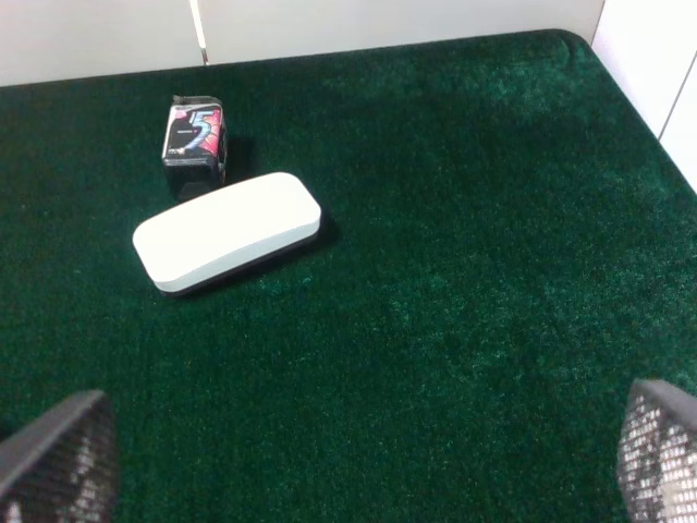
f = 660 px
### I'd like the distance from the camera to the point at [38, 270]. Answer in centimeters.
47.9 cm

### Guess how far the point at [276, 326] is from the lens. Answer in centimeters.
45.2 cm

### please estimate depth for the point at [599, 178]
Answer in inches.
22.1 in

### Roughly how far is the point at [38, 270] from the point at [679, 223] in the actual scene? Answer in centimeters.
48.4 cm

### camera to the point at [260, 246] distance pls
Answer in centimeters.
47.7 cm

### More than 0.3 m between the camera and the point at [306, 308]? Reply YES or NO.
YES

